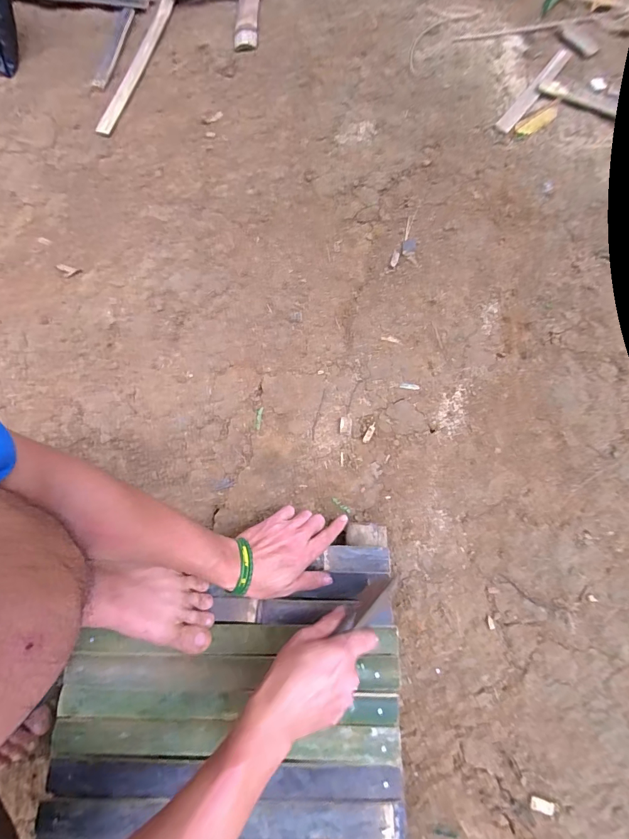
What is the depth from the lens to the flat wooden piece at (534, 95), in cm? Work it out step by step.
Opposite edges: (569, 50), (499, 131)
Physical size across the line of sight ~ 21.5 cm
Apparent size = sqrt((569 - 499)**2 + (131 - 50)**2) = 107 px
Focal length ~ 390 px
Depth = focal length * physical size / apparent size = 390 * 21.5 / 107 = 78.4 cm
